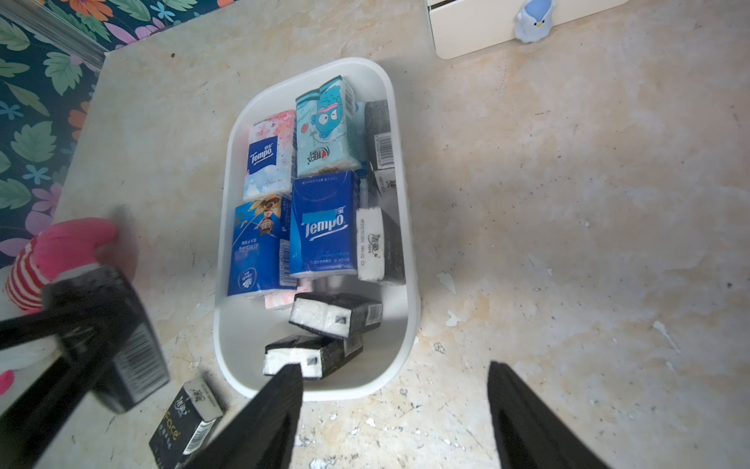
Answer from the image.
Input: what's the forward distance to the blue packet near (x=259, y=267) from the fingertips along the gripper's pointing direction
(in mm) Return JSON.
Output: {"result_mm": 105}
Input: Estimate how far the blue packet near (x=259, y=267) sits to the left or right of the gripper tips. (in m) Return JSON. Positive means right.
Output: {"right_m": -0.097}
